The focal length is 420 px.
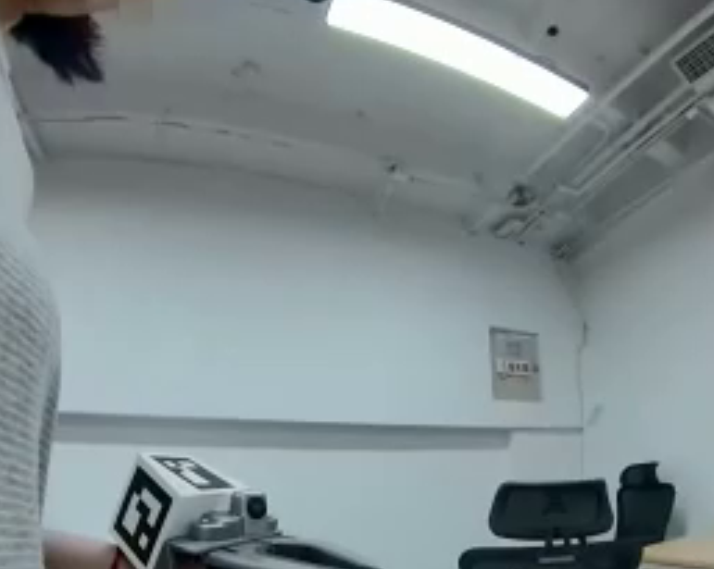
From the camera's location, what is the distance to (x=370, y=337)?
2911 millimetres

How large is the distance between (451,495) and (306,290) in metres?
1.752

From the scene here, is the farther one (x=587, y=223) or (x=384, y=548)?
(x=587, y=223)

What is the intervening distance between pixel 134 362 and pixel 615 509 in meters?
3.556

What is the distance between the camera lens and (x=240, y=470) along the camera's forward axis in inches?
94.85

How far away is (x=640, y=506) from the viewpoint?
214.0 cm

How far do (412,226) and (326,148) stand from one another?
880 millimetres

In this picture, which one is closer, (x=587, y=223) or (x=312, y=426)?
(x=312, y=426)

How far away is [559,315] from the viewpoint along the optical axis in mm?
3460

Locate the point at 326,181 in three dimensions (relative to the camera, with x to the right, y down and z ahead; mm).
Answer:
(-233, -762, 3281)

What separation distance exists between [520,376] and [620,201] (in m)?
1.702

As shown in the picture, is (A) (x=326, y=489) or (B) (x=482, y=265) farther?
(B) (x=482, y=265)

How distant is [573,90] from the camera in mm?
1946

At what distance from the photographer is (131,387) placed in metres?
2.417

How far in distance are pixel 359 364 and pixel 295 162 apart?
149.1 centimetres

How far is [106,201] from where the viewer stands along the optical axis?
111.13 inches

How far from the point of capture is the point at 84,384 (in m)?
2.354

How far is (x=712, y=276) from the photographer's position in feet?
7.215

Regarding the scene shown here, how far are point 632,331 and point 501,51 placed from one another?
88.14 inches

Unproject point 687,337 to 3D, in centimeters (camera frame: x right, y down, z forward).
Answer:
(220.7, 23.5, 228.6)

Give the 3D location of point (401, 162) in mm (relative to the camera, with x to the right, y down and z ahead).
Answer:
(302, -898, 3165)
